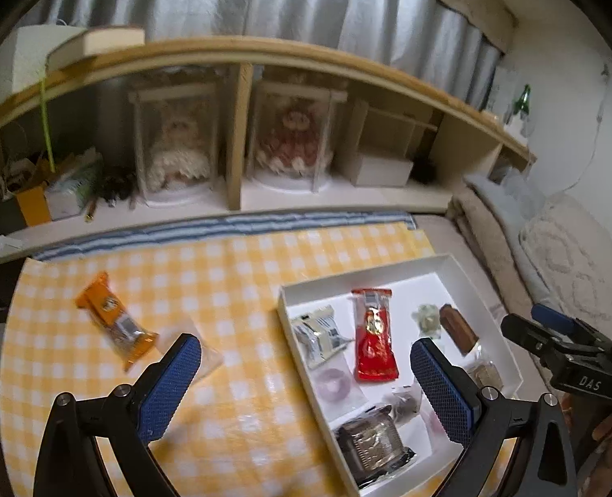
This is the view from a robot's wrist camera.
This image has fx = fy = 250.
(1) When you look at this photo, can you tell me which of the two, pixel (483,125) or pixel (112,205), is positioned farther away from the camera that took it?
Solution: Pixel (483,125)
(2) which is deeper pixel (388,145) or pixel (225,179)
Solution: Pixel (388,145)
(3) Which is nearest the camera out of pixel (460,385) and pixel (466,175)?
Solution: Pixel (460,385)
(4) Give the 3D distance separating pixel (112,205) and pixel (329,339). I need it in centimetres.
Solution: 44.5 centimeters
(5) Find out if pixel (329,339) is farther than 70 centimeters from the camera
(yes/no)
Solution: No
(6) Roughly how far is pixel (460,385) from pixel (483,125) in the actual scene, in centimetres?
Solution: 64.6 centimeters
